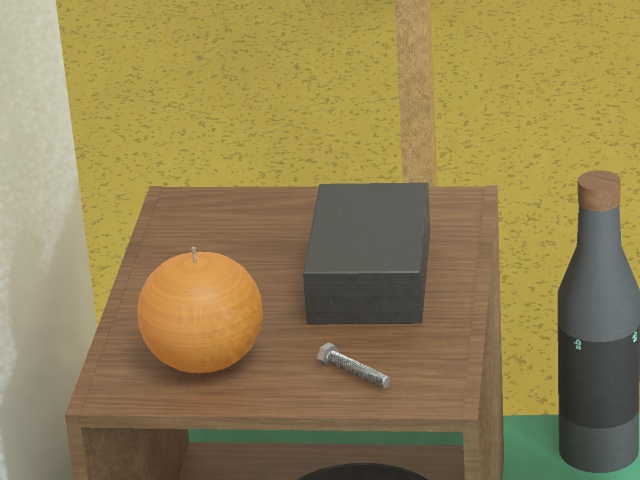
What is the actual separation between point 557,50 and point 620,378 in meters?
2.514

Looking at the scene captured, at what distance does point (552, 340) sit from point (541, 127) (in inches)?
27.08

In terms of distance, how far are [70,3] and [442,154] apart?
3.340 feet

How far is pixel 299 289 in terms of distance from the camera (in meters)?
1.472

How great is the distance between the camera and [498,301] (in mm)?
1596

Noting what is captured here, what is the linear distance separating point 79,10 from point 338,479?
2.865m

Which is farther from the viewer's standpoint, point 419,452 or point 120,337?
point 419,452

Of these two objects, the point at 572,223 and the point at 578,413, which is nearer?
the point at 578,413

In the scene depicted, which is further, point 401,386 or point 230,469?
point 230,469

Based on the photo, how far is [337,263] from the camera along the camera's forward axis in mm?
1421

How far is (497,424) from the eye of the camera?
1582mm

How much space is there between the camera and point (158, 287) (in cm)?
136.0

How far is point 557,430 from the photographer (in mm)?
1719

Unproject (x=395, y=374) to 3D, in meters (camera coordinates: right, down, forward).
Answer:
(0.046, 0.083, 1.375)

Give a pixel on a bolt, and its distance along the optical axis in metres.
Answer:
(351, 365), 1.371 metres

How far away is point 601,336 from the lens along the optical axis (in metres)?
1.608

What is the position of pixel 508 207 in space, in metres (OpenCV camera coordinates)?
(0.302, -0.052, 3.582)

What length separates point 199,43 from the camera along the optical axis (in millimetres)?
4217
